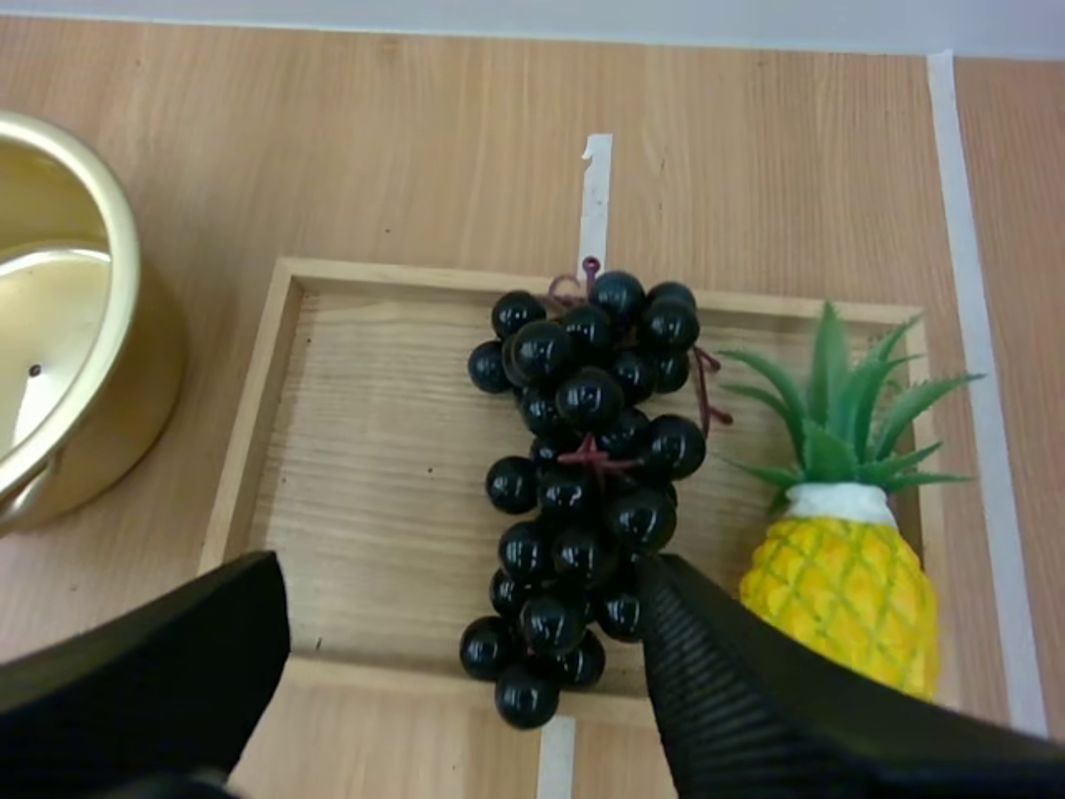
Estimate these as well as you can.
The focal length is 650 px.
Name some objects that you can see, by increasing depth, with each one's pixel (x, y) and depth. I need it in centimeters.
yellow toy pineapple: [834, 573]; 18.4 cm
gold metal pot: [92, 345]; 20.4 cm
black grape bunch: [594, 493]; 20.8 cm
wooden tray: [363, 445]; 25.8 cm

